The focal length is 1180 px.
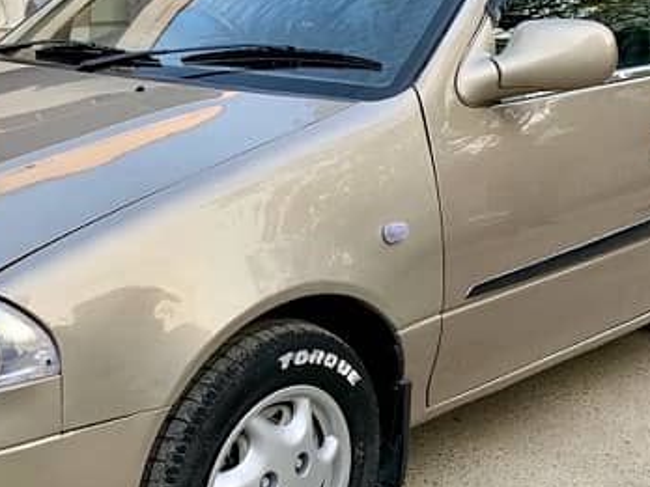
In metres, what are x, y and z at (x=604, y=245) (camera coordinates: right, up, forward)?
(0.77, -0.01, 3.37)

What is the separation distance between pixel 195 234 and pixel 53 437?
48 centimetres

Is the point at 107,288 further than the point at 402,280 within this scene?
No

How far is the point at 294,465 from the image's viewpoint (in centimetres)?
252

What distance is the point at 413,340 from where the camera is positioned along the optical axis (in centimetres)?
277

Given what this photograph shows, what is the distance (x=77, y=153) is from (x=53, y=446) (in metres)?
0.67

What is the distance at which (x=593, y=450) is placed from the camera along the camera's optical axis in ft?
12.0

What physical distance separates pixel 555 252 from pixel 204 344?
127cm

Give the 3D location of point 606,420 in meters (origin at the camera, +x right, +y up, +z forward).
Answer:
(0.90, -0.58, 3.90)

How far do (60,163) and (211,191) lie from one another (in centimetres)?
33

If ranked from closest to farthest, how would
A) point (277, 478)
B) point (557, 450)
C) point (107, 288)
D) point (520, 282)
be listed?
point (107, 288) → point (277, 478) → point (520, 282) → point (557, 450)

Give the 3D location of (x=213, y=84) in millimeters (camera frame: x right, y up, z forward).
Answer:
(-270, 383, 2851)

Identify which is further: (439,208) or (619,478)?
(619,478)

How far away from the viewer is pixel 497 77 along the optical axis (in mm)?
2850

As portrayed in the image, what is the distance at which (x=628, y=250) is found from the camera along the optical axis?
3486mm

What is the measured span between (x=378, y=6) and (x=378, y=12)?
22 mm

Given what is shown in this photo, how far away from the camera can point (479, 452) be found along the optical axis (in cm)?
359

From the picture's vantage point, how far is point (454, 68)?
9.32 ft

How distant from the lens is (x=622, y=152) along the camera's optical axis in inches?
133

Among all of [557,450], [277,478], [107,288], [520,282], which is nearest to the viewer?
[107,288]

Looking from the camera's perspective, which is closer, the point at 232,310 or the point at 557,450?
the point at 232,310

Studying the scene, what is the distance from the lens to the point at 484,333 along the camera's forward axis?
118 inches

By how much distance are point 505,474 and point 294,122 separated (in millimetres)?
1401
